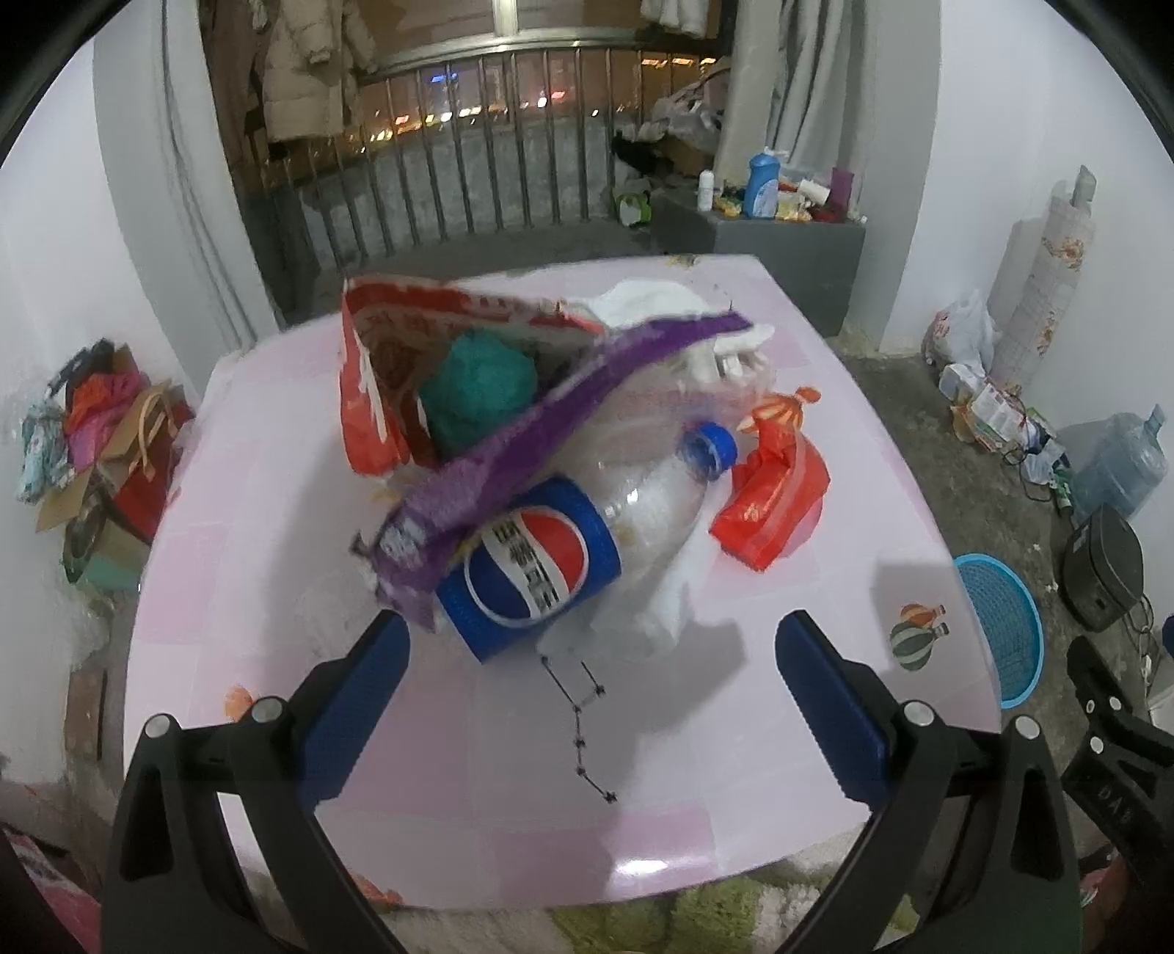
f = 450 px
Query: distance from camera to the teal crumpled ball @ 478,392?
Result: 21.0cm
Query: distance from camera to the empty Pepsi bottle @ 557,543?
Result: 17.8cm
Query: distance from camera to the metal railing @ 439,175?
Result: 169.9cm
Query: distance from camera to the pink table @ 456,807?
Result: 15.6cm
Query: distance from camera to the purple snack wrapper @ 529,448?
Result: 13.7cm
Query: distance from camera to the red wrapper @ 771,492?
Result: 22.0cm
